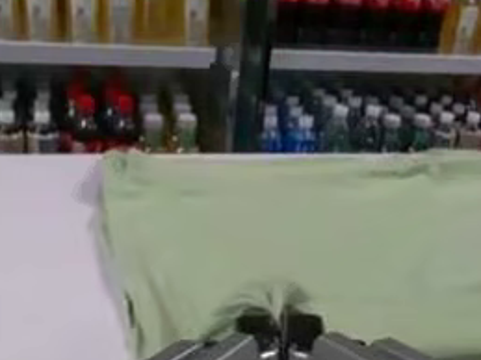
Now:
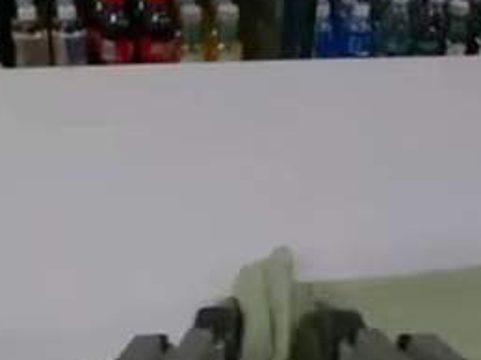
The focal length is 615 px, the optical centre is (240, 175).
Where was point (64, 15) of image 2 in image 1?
[39, 119]
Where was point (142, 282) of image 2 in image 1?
[88, 297]
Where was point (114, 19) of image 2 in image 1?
[84, 123]
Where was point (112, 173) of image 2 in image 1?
[72, 228]
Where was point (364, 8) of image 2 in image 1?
[309, 119]
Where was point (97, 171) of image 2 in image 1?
[61, 226]
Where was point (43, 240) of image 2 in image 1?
[18, 269]
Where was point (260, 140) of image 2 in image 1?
[187, 209]
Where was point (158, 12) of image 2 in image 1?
[124, 118]
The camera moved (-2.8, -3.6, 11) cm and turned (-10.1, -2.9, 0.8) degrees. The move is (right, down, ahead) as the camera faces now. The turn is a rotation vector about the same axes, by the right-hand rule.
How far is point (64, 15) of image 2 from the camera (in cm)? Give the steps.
Match in image 1: (39, 119)
Lens distortion: small
Without the rotation = (39, 119) rotated by (10.1, 2.9, -0.8) degrees = (66, 11)
Disparity in y = 11 - 15 = -4 px, too small to triangulate
Depth by eye ≈ 107.6 cm
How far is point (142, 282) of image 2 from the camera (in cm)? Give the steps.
Match in image 1: (88, 297)
Lens distortion: small
Without the rotation = (88, 297) rotated by (10.1, 2.9, -0.8) degrees = (124, 188)
Disparity in y = 188 - 282 = -94 px
Pixels from centre = 188 - 175 = 13 px
Depth = (focal length × move down - pixels from centre × move ahead) / disparity = (615 × (-3.6) - 13 × 11) / (-94) = (-2214 - 143) / (-94) = -2357 / (-94) = 25.1 cm
